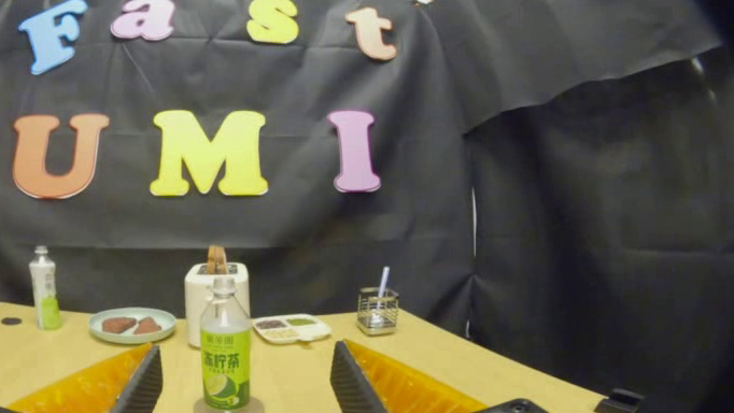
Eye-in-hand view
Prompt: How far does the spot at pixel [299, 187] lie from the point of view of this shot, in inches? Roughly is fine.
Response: 40 inches

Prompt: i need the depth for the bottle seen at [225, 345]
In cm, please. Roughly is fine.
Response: 34 centimeters

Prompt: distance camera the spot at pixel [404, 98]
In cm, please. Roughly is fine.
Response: 119 centimeters

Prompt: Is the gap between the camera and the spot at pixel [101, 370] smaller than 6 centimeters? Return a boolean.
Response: false

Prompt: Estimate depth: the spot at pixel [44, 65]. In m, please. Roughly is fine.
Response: 0.63 meters

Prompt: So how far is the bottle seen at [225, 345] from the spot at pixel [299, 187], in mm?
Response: 712 millimeters

